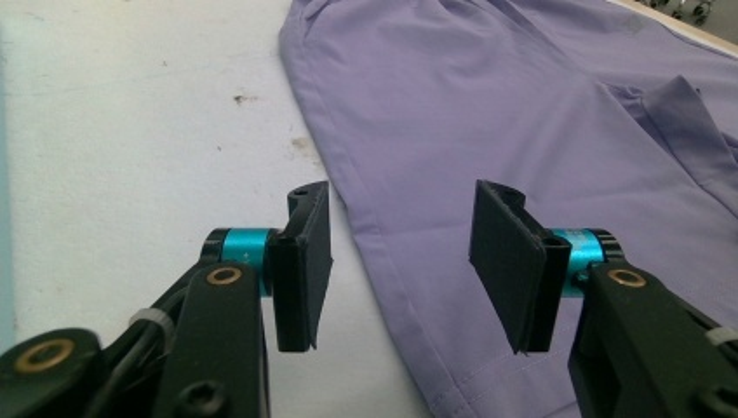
Depth reading at the shorts at pixel 524,105?
24.9 centimeters.

How far is the point at 185,138 from me, looking through this camera?
Roughly 18.4 centimeters.

The point at 369,51 farther than the point at 143,61 by?
Approximately 4.6 centimeters.

Is the point at 610,330 out past 10 centimeters from the camera?
No.

Verify: the point at 662,169 has smaller depth from the camera than the point at 32,269.
No.

In this picture, how far from the camera is the point at 279,270?
That's 7.7 centimeters.

Distance of the point at 32,269 relative to the shorts at pixel 524,105?
26.5 centimeters

how far is the point at 662,169 from the point at 279,270 in real life
Somewhere around 24.4 centimeters.

